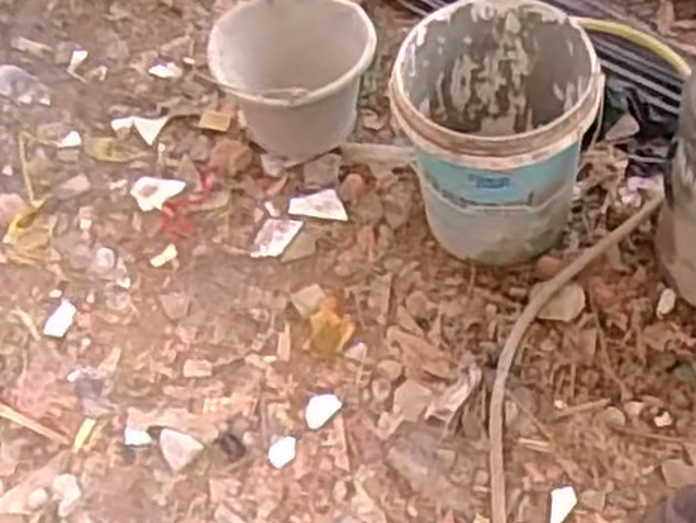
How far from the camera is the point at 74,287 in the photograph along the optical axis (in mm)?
1680

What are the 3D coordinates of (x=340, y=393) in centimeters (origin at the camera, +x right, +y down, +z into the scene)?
(-1.1, 20.7, 152.3)

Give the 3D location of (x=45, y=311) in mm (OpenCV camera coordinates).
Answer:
(-509, 84, 1662)

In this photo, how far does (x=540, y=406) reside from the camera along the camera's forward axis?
1.465 m

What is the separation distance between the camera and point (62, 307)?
1.660m

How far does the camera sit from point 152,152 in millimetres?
1833

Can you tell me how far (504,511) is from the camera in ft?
4.569

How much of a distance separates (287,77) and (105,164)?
0.378 m

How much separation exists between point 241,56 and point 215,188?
0.244m

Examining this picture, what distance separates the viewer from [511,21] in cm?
149.9

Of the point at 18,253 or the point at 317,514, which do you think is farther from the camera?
the point at 18,253

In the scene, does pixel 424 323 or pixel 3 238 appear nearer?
pixel 424 323

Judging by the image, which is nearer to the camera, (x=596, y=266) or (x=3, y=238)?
(x=596, y=266)

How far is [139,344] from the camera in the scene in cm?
162.4

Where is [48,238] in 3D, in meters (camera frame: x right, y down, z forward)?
(-0.525, -0.042, 1.727)

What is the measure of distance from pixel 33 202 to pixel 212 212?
0.327 metres

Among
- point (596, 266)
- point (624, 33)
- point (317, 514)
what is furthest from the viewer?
point (624, 33)

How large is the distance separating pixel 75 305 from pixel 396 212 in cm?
56.9

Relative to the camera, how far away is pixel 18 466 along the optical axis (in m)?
1.520

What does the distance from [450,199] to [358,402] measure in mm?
347

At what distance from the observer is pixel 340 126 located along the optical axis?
1.801m

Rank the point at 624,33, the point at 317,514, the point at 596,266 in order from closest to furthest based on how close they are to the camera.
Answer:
the point at 317,514 < the point at 596,266 < the point at 624,33

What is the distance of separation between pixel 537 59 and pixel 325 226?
18.44 inches
